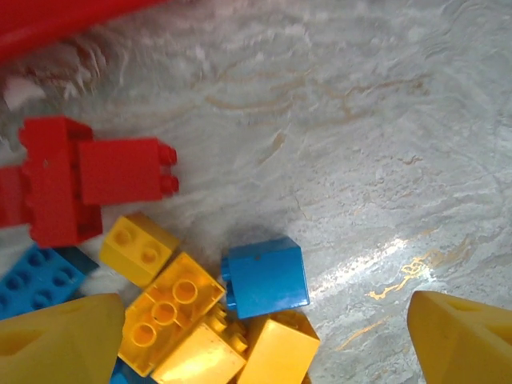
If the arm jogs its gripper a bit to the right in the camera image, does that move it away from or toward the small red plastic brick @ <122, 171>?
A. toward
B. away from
B
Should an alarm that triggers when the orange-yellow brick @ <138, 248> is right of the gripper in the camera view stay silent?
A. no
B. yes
B
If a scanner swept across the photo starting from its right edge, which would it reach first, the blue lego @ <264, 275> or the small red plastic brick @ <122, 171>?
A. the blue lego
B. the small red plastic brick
A
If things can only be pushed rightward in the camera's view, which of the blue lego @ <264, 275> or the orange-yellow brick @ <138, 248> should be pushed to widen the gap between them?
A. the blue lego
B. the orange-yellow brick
A
